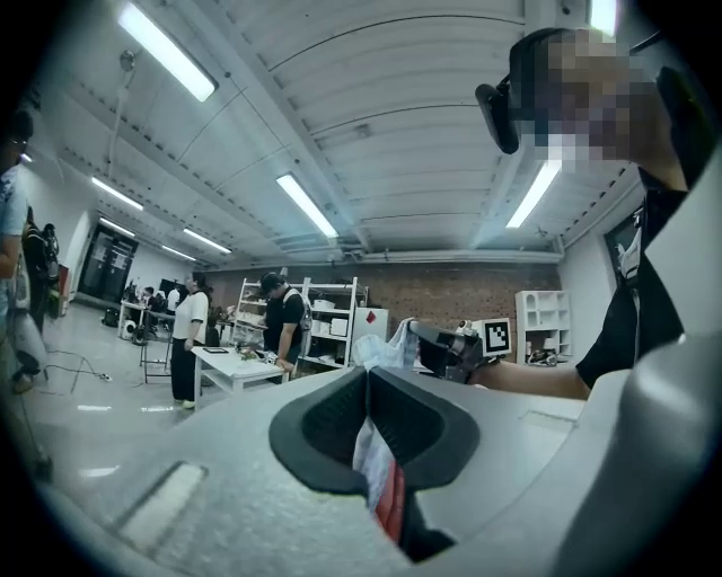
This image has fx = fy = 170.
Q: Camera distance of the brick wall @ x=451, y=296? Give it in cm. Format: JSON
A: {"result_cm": 290}
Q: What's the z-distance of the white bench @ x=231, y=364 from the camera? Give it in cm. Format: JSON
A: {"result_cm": 105}
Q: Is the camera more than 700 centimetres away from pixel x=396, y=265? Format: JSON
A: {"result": false}
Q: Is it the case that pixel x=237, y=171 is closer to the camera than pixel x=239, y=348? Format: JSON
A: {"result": false}
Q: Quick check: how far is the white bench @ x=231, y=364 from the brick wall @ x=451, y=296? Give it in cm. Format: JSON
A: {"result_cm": 323}
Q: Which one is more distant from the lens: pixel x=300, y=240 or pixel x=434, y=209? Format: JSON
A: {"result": "pixel x=300, y=240"}
